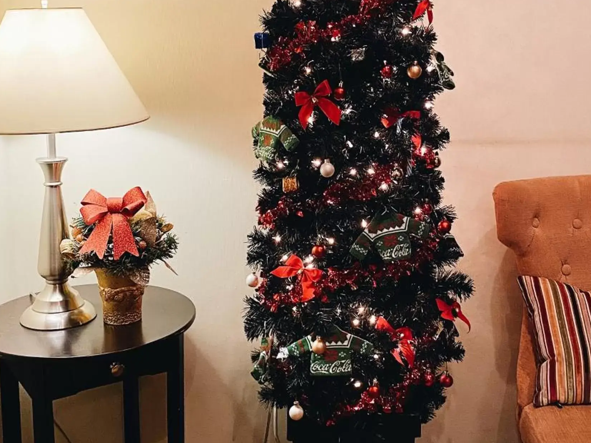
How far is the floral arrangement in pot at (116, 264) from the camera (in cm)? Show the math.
Edges: (128, 190), (127, 325)
Real span ≈ 34.9 cm
Apparent span = √((128 - 127)² + (325 - 190)²) = 135 px
Focal length ≈ 840 px
Distance from the camera = focal length × real span / apparent span = 840 × 34.9 / 135 = 217.2 cm
